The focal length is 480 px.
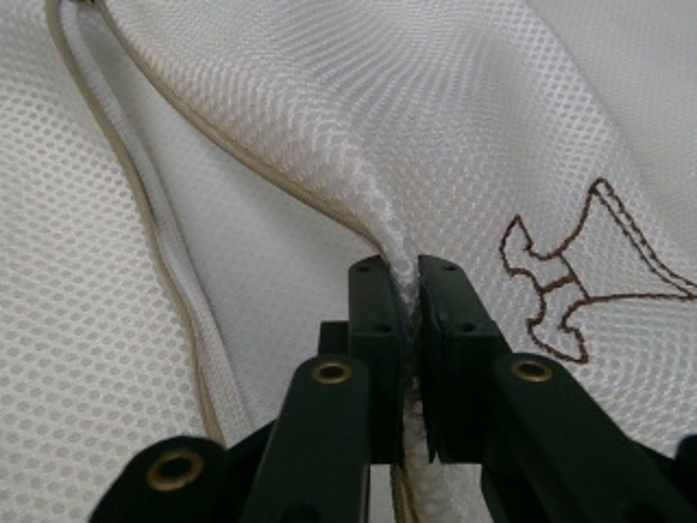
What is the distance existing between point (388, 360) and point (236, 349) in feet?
0.269

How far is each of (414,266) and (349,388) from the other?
0.163 feet

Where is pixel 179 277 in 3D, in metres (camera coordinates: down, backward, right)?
(0.005, -0.152, -0.054)

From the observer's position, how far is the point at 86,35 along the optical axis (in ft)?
0.618

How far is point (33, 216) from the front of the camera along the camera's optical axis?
15.4 centimetres

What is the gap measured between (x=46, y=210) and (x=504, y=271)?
15.9cm

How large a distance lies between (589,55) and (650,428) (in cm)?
19.6

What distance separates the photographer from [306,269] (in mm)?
164

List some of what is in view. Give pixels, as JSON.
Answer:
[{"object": "mesh bag", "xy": [467, 99]}]

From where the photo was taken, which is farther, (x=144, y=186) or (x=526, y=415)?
(x=144, y=186)

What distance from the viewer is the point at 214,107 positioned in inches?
6.41

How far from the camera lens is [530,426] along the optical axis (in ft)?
0.201

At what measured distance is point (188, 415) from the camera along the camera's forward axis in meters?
0.121

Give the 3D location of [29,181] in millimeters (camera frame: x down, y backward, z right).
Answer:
(-27, -163, -109)

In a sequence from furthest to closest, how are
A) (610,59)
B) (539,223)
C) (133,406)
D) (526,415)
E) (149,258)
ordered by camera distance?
(610,59) → (539,223) → (149,258) → (133,406) → (526,415)

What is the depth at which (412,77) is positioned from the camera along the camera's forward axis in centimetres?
20.2

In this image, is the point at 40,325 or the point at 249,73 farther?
the point at 249,73

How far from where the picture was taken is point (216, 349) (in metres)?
0.138
